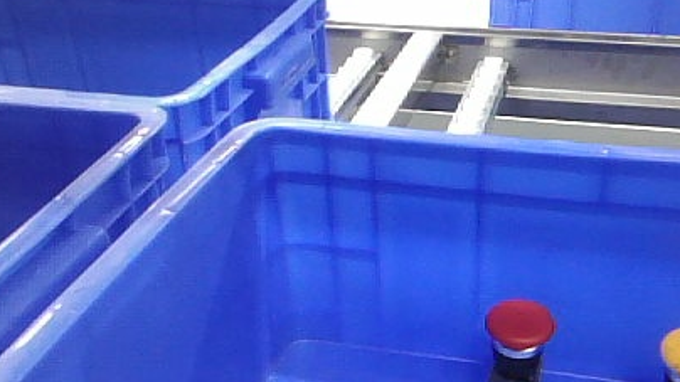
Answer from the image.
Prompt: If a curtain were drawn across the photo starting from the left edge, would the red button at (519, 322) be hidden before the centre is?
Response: no

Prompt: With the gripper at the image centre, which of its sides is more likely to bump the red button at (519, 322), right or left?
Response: right

